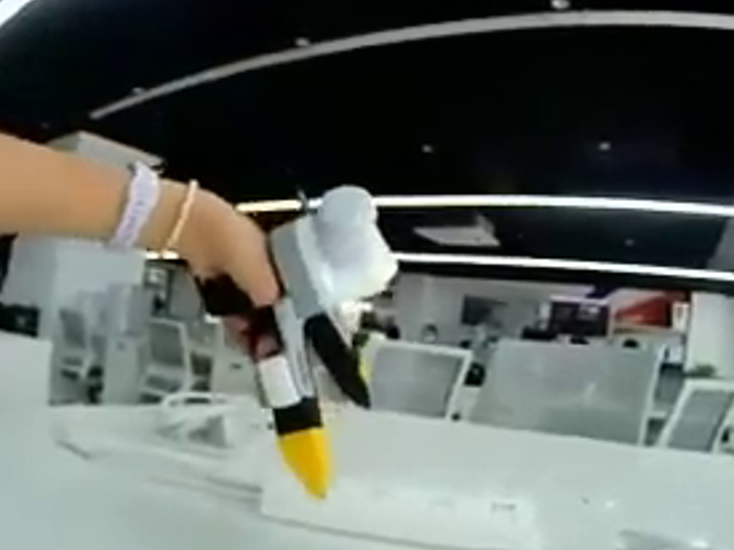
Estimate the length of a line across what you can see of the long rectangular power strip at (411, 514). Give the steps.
Actual size ≈ 20.7 cm
Opposite edges: (263, 496), (536, 530)
Size in the image = √((536 − 263)² + (530 − 496)²) = 275 px
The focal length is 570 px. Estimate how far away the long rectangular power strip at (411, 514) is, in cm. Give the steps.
Distance = focal length × actual size ÷ size in the image = 570 × 20.7 ÷ 275 = 42.9 cm
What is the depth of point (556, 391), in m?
1.306
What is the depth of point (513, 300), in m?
5.098
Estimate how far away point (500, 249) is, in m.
5.279
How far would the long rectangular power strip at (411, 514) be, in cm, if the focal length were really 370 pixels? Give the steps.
Distance = focal length × actual size ÷ size in the image = 370 × 20.7 ÷ 275 = 27.9 cm
